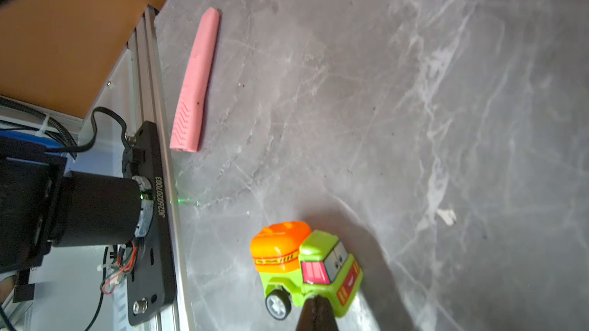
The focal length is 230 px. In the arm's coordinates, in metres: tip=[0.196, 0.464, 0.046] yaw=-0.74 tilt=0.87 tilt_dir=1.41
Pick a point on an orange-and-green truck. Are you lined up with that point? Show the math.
Orange-and-green truck: at (304, 263)
Spot straight below the gripper: (347, 293)
Error right in the picture ≈ -0.005 m
Error up in the picture ≈ 0.016 m
Picture right, in the arm's axes = (cos(yaw), sin(yaw)) = (cos(-0.74), sin(-0.74)) = (0.738, -0.674)
Picture up, in the arm's axes = (-sin(yaw), cos(yaw)) = (0.674, 0.738)
Move = error right × picture right + error up × picture up = -0.005 × (0.738, -0.674) + 0.016 × (0.674, 0.738) = (0.007, 0.015) m
New position = tip + move = (0.196, 0.464) + (0.007, 0.015) = (0.203, 0.479) m
Length of the move = √(0.007² + 0.015²) = 0.017 m
Lined up (within 0.02 m)? 0.017 < 0.02, so yes
